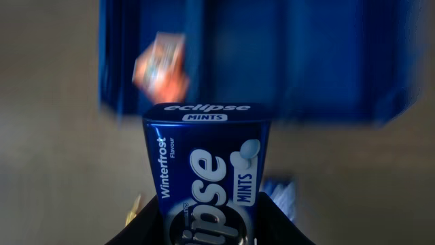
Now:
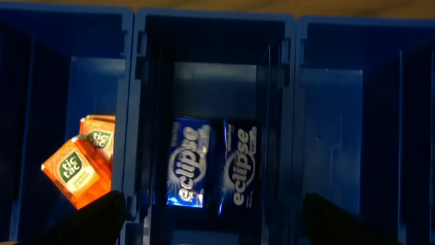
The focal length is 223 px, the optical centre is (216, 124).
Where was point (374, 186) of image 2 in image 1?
[373, 72]
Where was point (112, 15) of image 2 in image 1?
out of view
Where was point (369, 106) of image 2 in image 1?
[370, 14]
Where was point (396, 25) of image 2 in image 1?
out of view
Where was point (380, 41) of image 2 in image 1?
out of view
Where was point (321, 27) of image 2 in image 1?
out of view
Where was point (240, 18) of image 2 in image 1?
out of view
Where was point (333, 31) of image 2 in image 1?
out of view
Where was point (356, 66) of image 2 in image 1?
out of view
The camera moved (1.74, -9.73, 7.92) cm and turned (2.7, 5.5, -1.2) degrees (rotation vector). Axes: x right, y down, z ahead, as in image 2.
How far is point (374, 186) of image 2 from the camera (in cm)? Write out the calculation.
In image 1: (373, 72)
Lens distortion: small
Corrected for the turn = (373, 72) rotated by (-2.7, -5.5, 1.2) degrees = (343, 89)
Parallax in y = 89 - 186 = -97 px
Pixels from centre = 89 - 124 = -35 px
Depth = (focal length × move down - pixels from centre × move ahead) / parallax = (223 × (-9.73) - (-35) × 7.92) / (-97) = (-2169.79 - (-277.2)) / (-97) = -1892.59 / (-97) = 19.5 cm
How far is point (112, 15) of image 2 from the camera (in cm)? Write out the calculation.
In image 1: out of view, so can't triangulate
Depth by eye ≈ 14.3 cm
